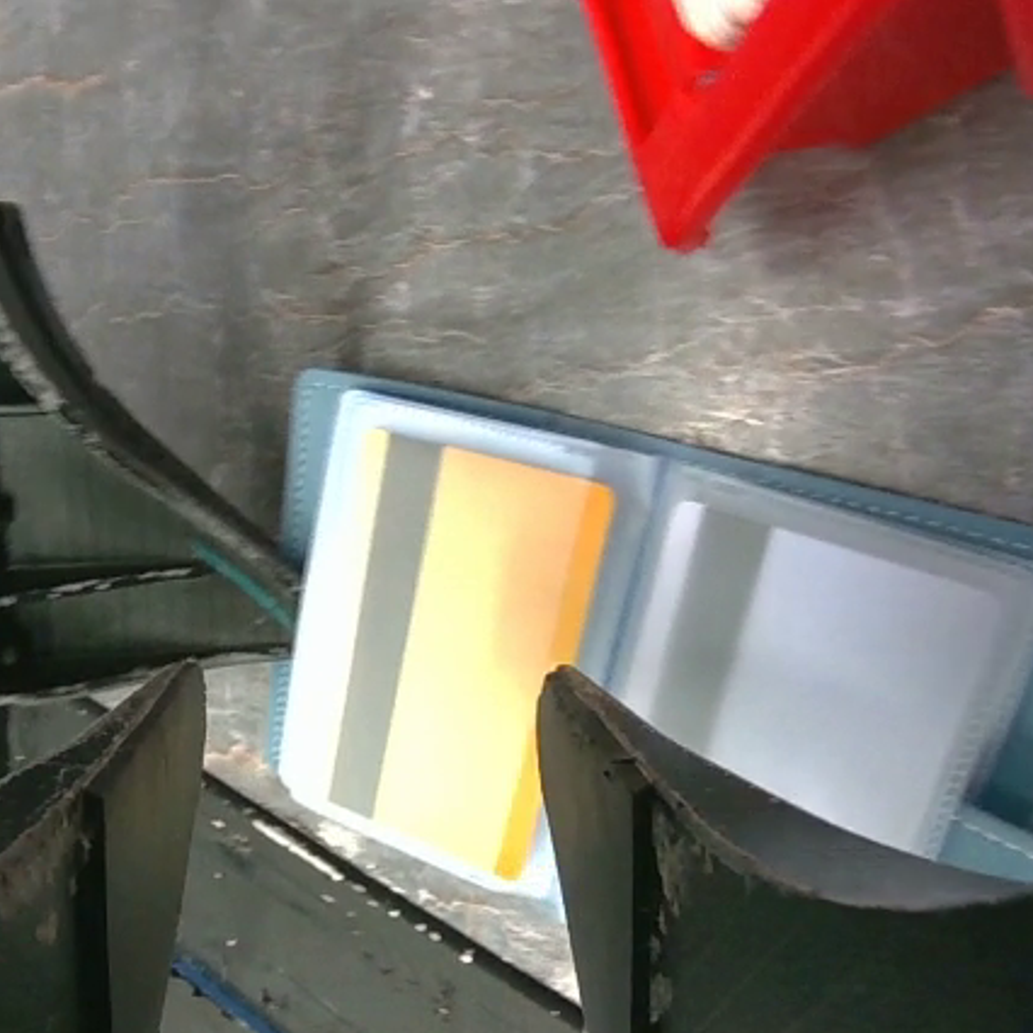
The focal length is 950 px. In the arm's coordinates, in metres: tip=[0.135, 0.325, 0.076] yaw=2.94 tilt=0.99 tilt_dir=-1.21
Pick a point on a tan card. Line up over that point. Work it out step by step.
Tan card: at (493, 648)
Where the gripper would land: (524, 646)
Offset right in the picture ≈ -0.007 m
Offset up in the picture ≈ -0.001 m
Picture right, in the arm's axes = (cos(yaw), sin(yaw)) = (cos(2.94), sin(2.94)) = (-0.980, 0.200)
Picture up, in the arm's axes = (-sin(yaw), cos(yaw)) = (-0.200, -0.980)
Move = offset right · picture right + offset up · picture up = -0.007 · (-0.980, 0.200) + (-0.001) · (-0.200, -0.980) = (0.007, 0.000) m
New position = tip + move = (0.135, 0.325) + (0.007, 0.000) = (0.142, 0.325) m
Length of the move = √(0.007² + 0.000²) = 0.007 m
Lined up already (within 0.02 m)? 0.007 < 0.02, so yes
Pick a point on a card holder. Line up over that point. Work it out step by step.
Card holder: at (798, 636)
Where the gripper would land: (524, 646)
Offset right in the picture ≈ 0.050 m
Offset up in the picture ≈ 0.006 m
Picture right, in the arm's axes = (cos(yaw), sin(yaw)) = (cos(2.94), sin(2.94)) = (-0.980, 0.200)
Picture up, in the arm's axes = (-sin(yaw), cos(yaw)) = (-0.200, -0.980)
Move = offset right · picture right + offset up · picture up = 0.050 · (-0.980, 0.200) + 0.006 · (-0.200, -0.980) = (-0.050, 0.004) m
New position = tip + move = (0.135, 0.325) + (-0.050, 0.004) = (0.085, 0.329) m
Length of the move = √((-0.050)² + 0.004²) = 0.050 m
Lined up already (within 0.02 m)? 0.050 ≥ 0.02, so no
